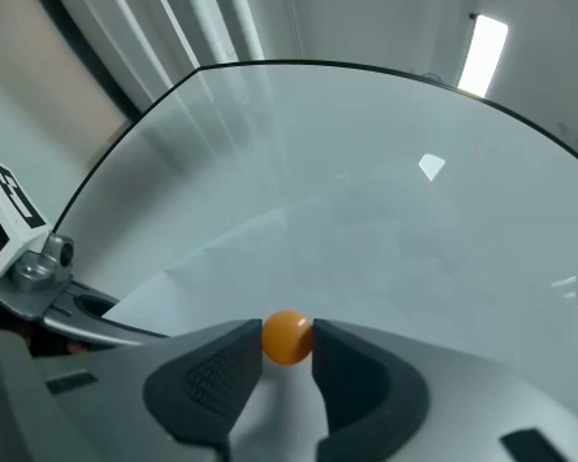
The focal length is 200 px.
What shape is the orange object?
Round, like a ball
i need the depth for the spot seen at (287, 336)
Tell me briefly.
Somewhere near 11.2 cm.
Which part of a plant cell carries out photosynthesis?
The chloroplast
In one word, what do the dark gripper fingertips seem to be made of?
Rubber
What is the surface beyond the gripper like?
It is a smooth, pale surface with a curved dark edge.
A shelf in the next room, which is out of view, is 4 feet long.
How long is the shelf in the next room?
The shelf is 4 feet long.
